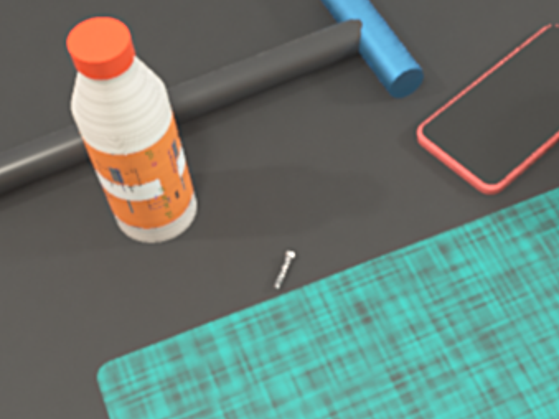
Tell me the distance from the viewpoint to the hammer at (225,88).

24.8 in.

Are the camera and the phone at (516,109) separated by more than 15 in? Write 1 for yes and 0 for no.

1

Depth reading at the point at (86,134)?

20.3 in.

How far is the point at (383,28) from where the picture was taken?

25.4 in.

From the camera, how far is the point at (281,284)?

22.3 in.

